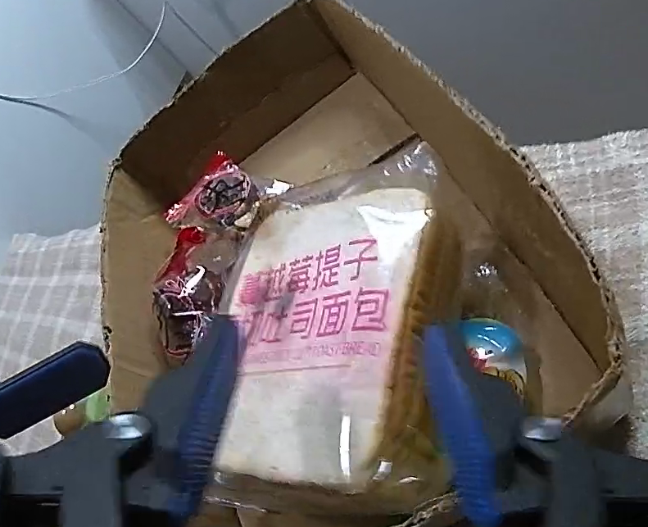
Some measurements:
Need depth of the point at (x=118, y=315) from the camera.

Approximately 0.222 m.

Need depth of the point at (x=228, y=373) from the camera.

Approximately 0.099 m.

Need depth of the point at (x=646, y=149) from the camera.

Approximately 0.176 m.

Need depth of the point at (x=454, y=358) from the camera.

Approximately 0.102 m.

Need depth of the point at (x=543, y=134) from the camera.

Approximately 0.699 m.

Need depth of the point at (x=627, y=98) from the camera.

Approximately 0.595 m.

